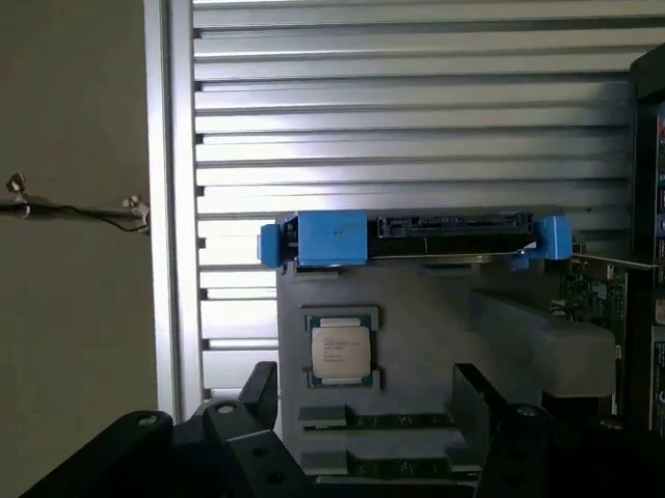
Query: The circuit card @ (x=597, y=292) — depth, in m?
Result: 0.240 meters.
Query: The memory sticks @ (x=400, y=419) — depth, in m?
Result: 0.304 meters.
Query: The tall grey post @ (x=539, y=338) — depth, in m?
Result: 0.176 meters.
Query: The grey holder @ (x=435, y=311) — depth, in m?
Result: 0.302 meters.
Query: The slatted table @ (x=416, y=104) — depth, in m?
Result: 0.305 meters.
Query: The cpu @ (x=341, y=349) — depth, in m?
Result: 0.290 meters.
